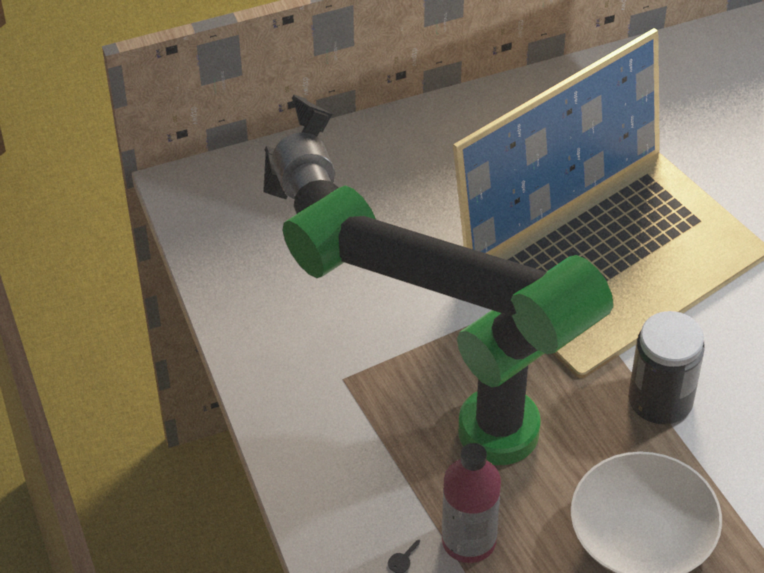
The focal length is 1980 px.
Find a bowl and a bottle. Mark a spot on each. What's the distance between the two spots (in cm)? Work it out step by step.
Bowl: pixel (646, 514), depth ≈ 244.2 cm
Bottle: pixel (471, 506), depth ≈ 230.5 cm
Offset across the image ≈ 22.4 cm
Depth offset = 244.2 - 230.5 = 13.7 cm
Distance = √(offset across the image² + depth offset²) = √(22.4² + 13.7²) = 26.3 cm
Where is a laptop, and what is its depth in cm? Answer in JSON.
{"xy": [600, 200], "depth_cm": 275.4}
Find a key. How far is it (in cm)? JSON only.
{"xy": [401, 559], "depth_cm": 240.5}
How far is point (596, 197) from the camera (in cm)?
275.8
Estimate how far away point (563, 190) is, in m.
2.72
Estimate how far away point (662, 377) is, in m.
2.45
